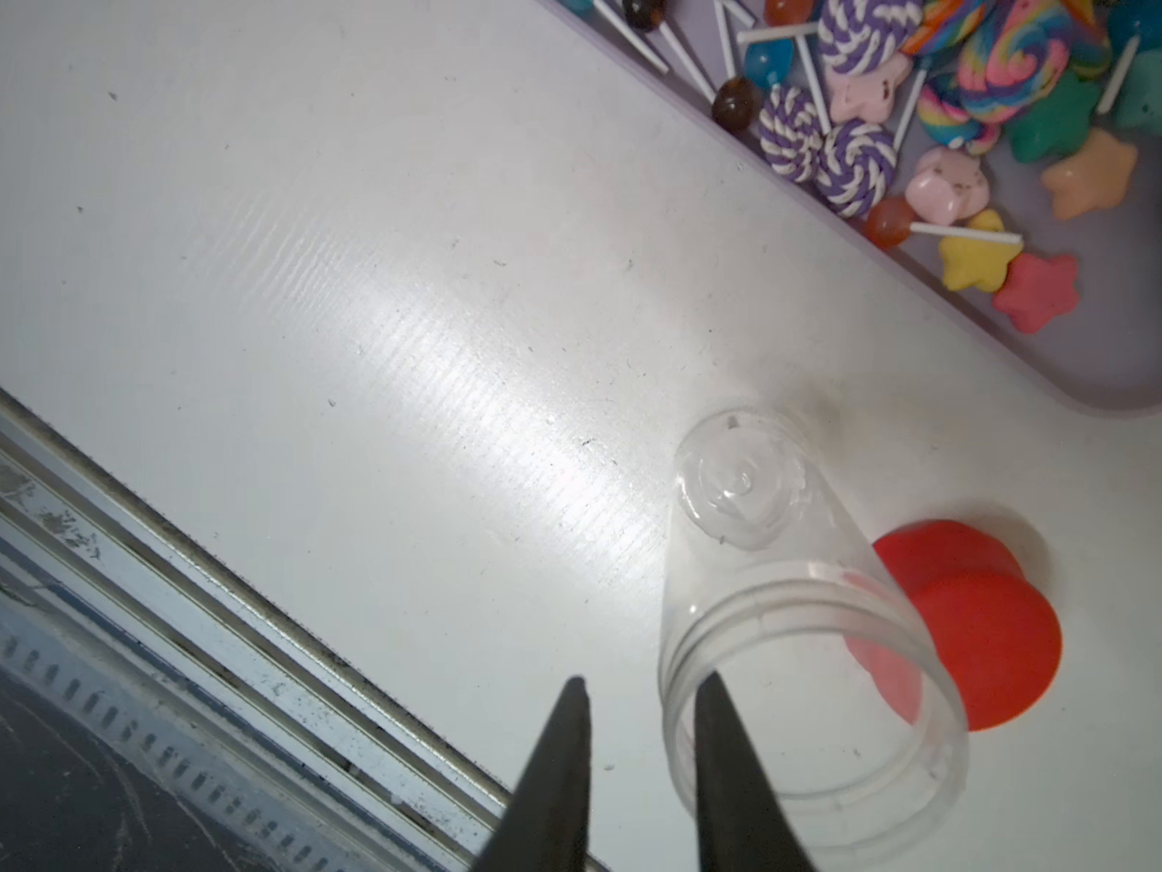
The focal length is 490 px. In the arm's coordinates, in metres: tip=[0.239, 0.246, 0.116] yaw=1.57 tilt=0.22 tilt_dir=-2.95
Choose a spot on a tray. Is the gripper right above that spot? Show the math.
Tray: at (1120, 358)
Spot straight below the gripper: (645, 491)
Gap right in the picture ≈ 0.167 m
Gap up in the picture ≈ 0.052 m
Picture right, in the arm's axes = (cos(yaw), sin(yaw)) = (cos(1.57), sin(1.57)) = (0.001, 1.000)
Picture up, in the arm's axes = (-sin(yaw), cos(yaw)) = (-1.000, 0.001)
Move = gap right × picture right + gap up × picture up = 0.167 × (0.001, 1.000) + 0.052 × (-1.000, 0.001) = (-0.052, 0.167) m
Target = tip + move = (0.239, 0.246) + (-0.052, 0.167) = (0.187, 0.413) m
Distance to move = √((-0.052)² + 0.167²) = 0.175 m
Lined up (within 0.02 m)? 0.175 ≥ 0.02, so no
